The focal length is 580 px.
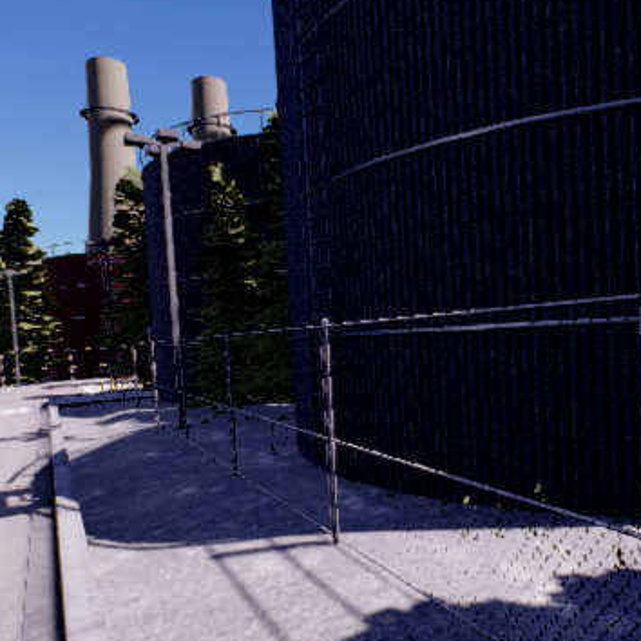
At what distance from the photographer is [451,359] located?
950 centimetres

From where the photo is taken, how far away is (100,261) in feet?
190

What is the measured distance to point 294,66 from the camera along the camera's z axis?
12.3 meters

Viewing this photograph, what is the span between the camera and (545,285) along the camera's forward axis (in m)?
8.52

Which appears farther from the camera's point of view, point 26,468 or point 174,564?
point 26,468

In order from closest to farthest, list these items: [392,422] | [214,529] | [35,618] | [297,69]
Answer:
1. [35,618]
2. [214,529]
3. [392,422]
4. [297,69]

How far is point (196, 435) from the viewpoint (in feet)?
62.9

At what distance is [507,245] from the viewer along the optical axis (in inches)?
350

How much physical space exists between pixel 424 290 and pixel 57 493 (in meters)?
8.10

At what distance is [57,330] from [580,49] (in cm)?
5756

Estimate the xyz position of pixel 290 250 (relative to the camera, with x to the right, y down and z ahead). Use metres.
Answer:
(-0.60, -1.65, 14.62)

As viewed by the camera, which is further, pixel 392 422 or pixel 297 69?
pixel 297 69

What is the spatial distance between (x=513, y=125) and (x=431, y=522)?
6230 millimetres

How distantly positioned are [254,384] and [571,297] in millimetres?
15449

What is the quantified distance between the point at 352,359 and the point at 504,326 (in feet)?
11.5

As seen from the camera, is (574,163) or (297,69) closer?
(574,163)

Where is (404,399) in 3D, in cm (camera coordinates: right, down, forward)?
(158, 144, 1028)

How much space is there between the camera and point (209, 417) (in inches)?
934

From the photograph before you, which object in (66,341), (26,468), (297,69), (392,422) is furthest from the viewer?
(66,341)

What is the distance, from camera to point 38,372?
5799 cm

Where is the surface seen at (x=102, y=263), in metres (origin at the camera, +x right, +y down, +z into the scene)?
(-20.18, -5.15, 59.74)

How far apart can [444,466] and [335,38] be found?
8352 mm

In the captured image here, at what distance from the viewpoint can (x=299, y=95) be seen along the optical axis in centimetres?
1231
